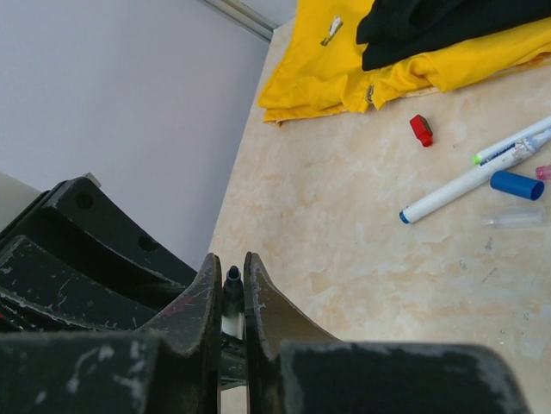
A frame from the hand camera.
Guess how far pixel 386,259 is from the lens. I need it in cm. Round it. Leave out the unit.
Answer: 37
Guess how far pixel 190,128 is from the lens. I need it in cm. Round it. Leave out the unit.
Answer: 73
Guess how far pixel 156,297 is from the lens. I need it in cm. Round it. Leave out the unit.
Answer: 16
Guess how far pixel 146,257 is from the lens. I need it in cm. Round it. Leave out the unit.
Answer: 16
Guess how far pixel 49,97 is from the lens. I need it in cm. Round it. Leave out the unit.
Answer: 60
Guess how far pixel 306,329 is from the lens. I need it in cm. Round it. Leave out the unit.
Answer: 8
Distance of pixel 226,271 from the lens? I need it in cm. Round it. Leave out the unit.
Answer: 12
